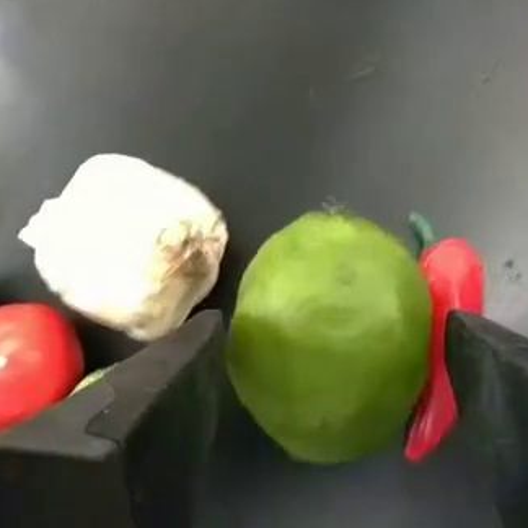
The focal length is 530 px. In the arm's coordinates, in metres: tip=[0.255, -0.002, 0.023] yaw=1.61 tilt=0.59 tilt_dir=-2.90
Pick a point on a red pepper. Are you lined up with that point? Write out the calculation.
Red pepper: pixel (452, 264)
Where the gripper would land: (336, 331)
Offset right in the picture ≈ 0.028 m
Offset up in the picture ≈ 0.017 m
Picture right, in the arm's axes = (cos(yaw), sin(yaw)) = (cos(1.61), sin(1.61)) = (-0.039, 0.999)
Picture up, in the arm's axes = (-sin(yaw), cos(yaw)) = (-0.999, -0.039)
Move = offset right * picture right + offset up * picture up = 0.028 * (-0.039, 0.999) + 0.017 * (-0.999, -0.039) = (-0.018, 0.027) m
New position = tip + move = (0.255, -0.002) + (-0.018, 0.027) = (0.237, 0.025) m
Distance to move = sqrt((-0.018)^2 + 0.027^2) = 0.032 m
Lined up (within 0.02 m)? 0.032 >= 0.02, so no
